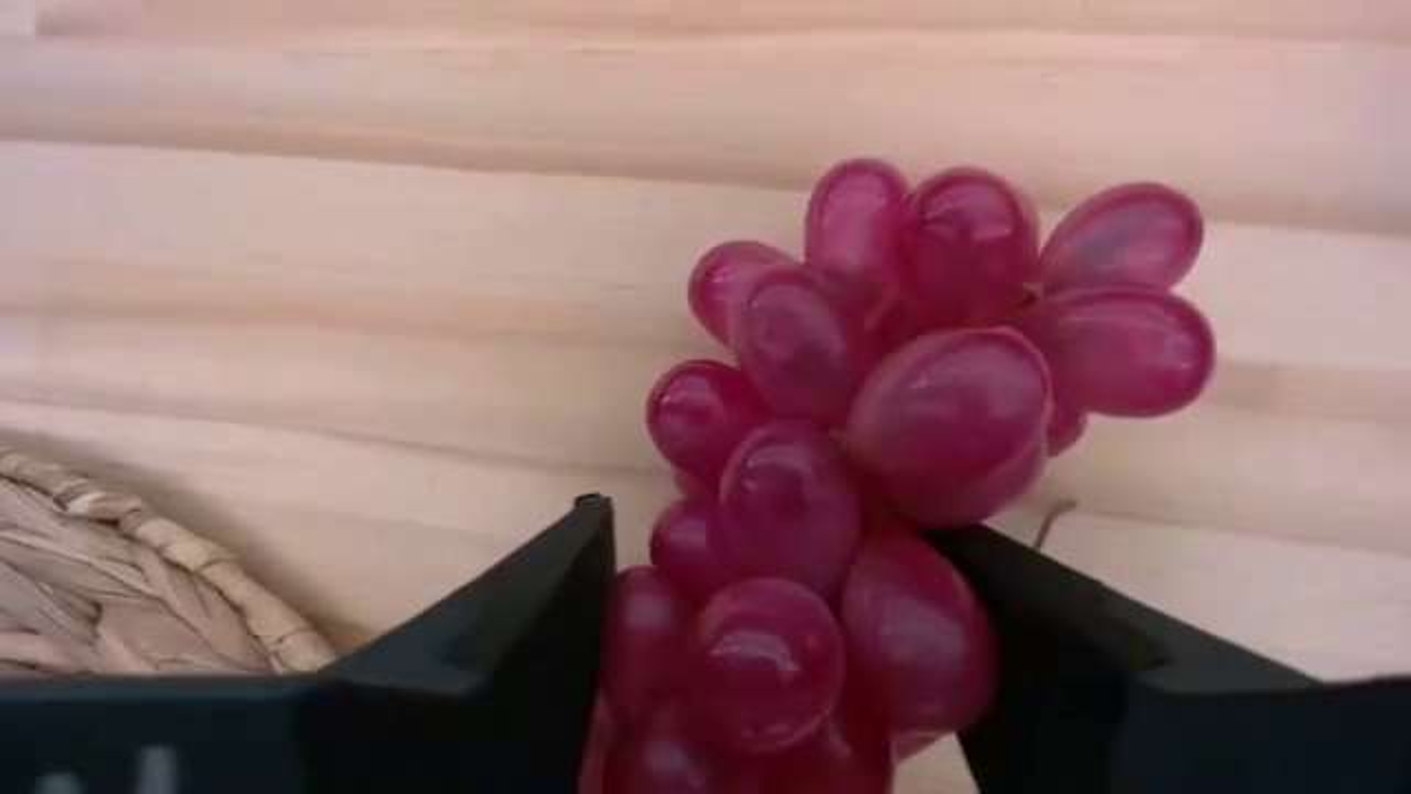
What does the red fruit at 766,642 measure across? 1.5 cm
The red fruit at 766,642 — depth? 6.8 cm
